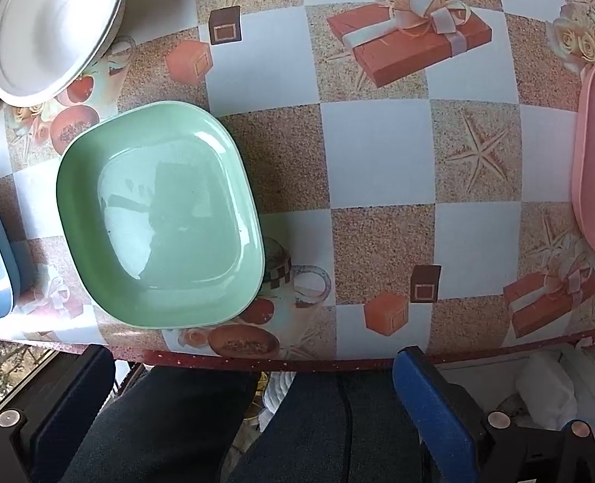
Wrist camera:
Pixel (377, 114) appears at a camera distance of 6.1in.
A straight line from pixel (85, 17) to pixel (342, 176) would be 6.8in long.
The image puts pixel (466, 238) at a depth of 6.6in.
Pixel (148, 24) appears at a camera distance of 5.7in.
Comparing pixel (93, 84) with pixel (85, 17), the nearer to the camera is pixel (85, 17).
